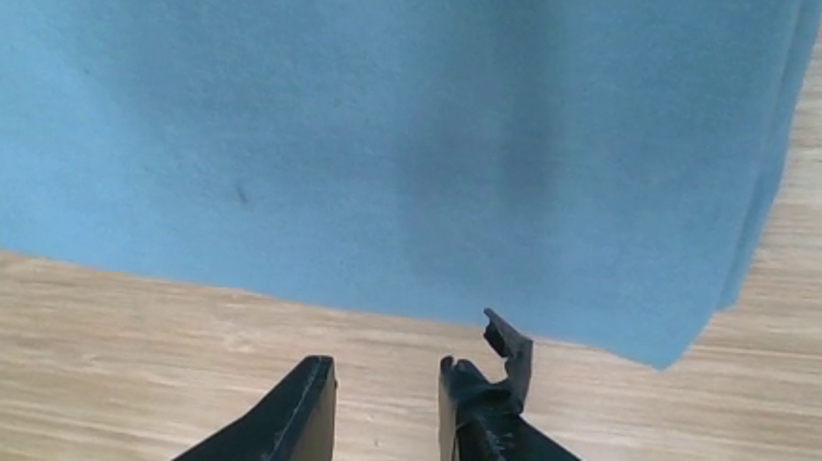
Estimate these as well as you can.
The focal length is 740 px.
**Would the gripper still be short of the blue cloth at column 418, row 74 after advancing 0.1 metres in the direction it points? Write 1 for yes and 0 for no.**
0

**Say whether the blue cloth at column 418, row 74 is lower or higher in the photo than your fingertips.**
higher

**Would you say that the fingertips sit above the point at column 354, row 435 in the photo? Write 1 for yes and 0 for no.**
1

